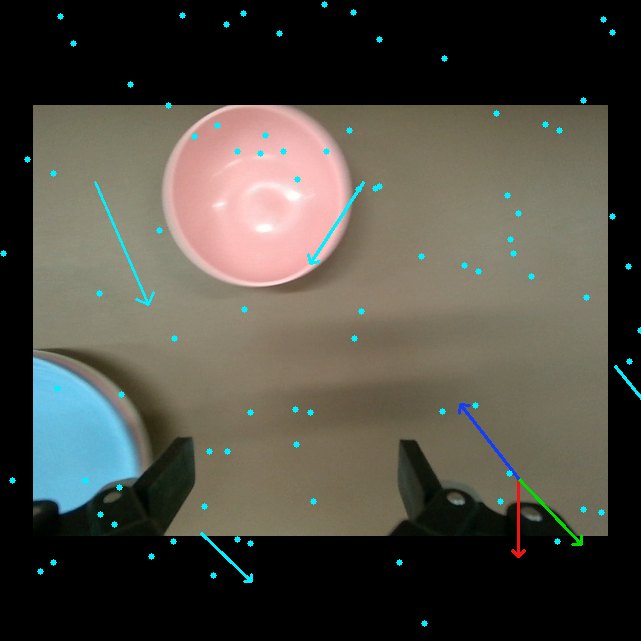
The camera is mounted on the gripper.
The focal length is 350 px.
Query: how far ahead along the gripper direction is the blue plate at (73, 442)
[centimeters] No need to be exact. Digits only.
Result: 14
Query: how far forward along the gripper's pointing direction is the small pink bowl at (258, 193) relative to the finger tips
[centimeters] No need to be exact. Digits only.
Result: 16
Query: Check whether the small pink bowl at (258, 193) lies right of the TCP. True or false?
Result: False
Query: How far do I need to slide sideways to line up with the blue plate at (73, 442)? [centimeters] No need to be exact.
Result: 21 left
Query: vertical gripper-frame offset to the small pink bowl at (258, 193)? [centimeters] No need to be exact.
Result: 15 up
